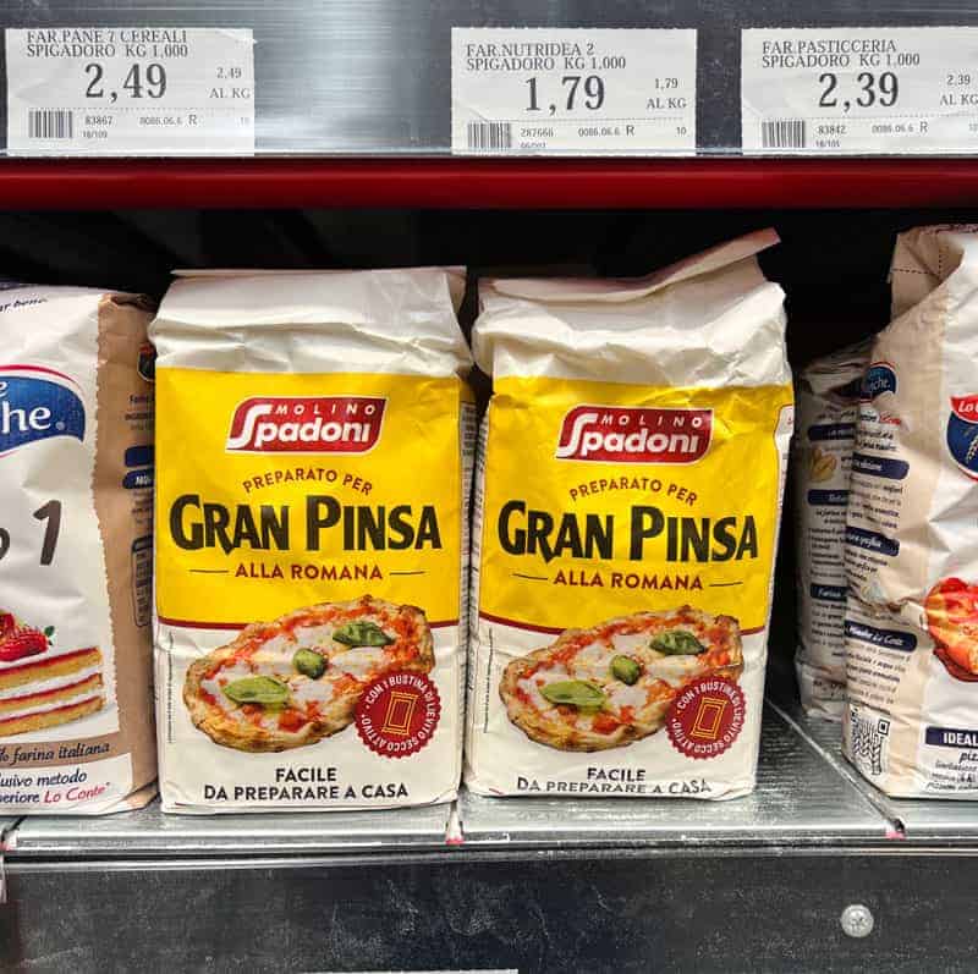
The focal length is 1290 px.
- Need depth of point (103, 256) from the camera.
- 22.9 inches, roughly.
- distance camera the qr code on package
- Looks like 18.5 inches.
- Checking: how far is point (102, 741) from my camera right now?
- I'd estimate 17.9 inches.
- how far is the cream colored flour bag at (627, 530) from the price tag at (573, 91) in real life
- approx 5.8 inches
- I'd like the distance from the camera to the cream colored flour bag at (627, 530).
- Around 17.6 inches.
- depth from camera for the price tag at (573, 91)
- Maybe 16.2 inches.
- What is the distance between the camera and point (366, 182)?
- Approximately 16.7 inches.
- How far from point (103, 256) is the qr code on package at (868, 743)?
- I get 15.1 inches.
